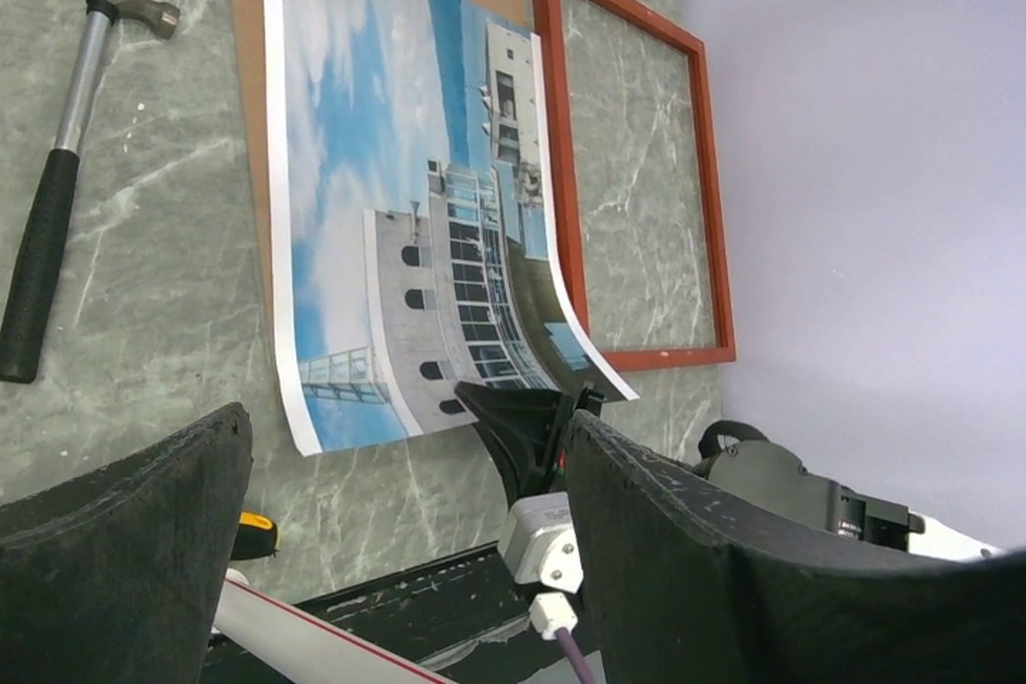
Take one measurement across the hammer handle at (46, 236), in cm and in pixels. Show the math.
Actual size ~ 12.8 cm
Edge pixels: (10, 380), (68, 150)
Size in pixels = sqrt((68 - 10)**2 + (380 - 150)**2) = 237 px
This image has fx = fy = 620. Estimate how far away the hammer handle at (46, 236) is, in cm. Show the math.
Distance = focal length * actual size / size in pixels = 620 * 12.8 / 237 = 33.5 cm
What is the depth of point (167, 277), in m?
0.37
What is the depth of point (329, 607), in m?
0.42
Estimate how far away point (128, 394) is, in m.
0.35
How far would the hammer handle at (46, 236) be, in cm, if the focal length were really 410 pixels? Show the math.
Distance = focal length * actual size / size in pixels = 410 * 12.8 / 237 = 22.1 cm
